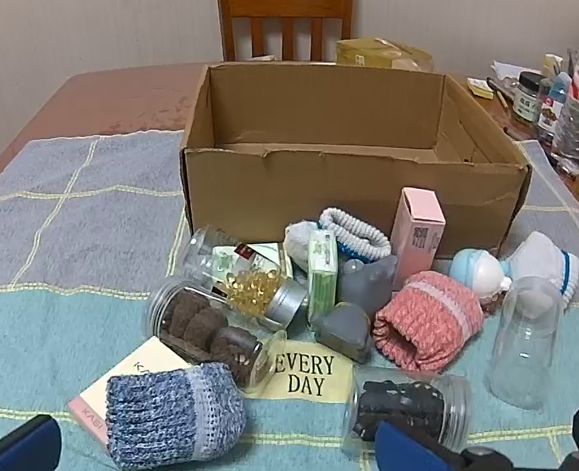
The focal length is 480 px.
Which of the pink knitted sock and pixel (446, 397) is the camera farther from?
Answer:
the pink knitted sock
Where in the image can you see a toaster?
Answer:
not in frame
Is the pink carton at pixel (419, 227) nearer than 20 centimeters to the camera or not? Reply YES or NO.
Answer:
NO
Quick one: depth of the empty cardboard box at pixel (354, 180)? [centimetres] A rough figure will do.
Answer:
about 38 centimeters
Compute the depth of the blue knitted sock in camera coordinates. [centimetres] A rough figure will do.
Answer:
about 25 centimeters
